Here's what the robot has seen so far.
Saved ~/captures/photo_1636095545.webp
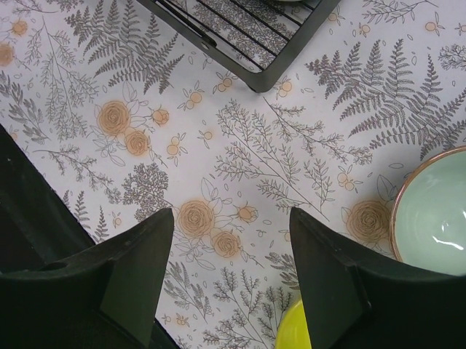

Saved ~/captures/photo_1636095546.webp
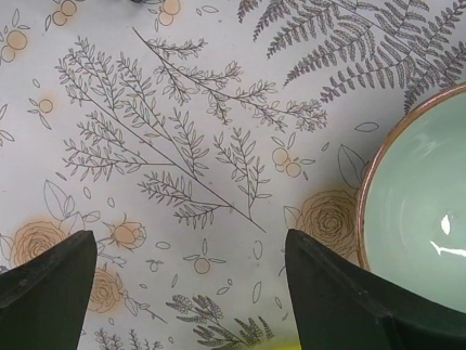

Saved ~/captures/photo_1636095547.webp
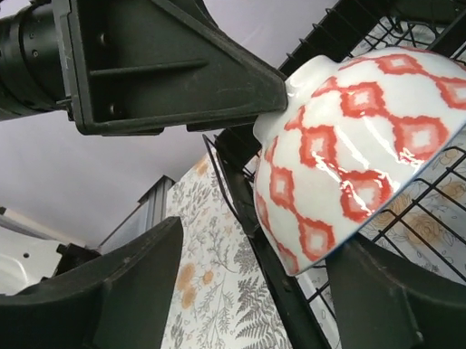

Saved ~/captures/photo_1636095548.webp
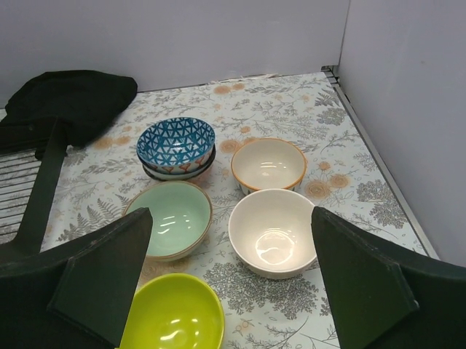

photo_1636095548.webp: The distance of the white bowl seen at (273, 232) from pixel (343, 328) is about 0.29 m.
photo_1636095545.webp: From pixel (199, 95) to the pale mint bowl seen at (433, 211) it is 0.24 m.
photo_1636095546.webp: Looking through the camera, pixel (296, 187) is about 0.24 m away.
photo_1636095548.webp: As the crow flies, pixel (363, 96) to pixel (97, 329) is 0.63 m.
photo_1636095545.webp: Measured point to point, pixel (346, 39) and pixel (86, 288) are 0.30 m apart.
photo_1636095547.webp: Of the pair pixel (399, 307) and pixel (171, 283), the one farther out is pixel (171, 283).
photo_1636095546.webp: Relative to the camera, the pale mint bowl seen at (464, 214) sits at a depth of 0.22 m.
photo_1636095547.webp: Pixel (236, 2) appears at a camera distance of 0.59 m.
